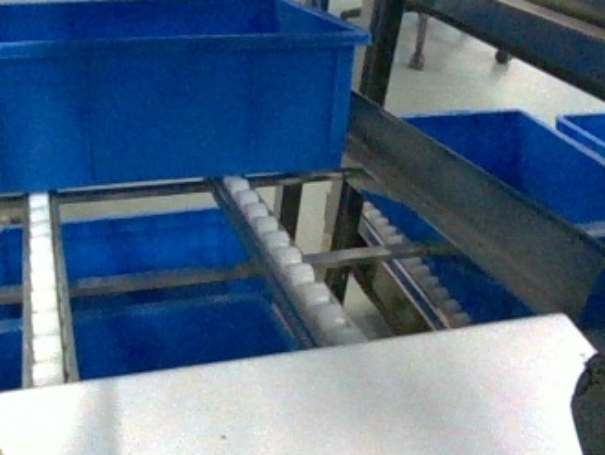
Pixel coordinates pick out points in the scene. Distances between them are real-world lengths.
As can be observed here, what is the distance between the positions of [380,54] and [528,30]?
1.002ft

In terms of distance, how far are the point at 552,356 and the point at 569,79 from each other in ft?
1.23

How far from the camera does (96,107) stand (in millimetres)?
763

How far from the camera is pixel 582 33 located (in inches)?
28.99

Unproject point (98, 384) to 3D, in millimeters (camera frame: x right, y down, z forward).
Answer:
(-121, 93, 426)

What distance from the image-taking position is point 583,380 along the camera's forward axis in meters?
0.11

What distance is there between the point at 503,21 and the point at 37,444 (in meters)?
0.69

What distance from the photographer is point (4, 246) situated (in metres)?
1.11

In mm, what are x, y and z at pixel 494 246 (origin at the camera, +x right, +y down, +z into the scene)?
(188, 19, 761)

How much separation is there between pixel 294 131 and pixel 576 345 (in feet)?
1.43

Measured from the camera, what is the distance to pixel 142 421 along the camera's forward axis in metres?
0.41

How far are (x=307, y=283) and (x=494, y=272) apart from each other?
0.665 feet

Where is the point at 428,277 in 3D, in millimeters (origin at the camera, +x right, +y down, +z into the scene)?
(204, 82, 1253)

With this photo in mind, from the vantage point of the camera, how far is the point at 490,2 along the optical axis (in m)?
0.86

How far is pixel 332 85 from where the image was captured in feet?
2.77

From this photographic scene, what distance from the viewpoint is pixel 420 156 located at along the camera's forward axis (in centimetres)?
88.9

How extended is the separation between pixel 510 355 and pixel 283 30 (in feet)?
2.20

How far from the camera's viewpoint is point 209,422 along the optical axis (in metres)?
0.42
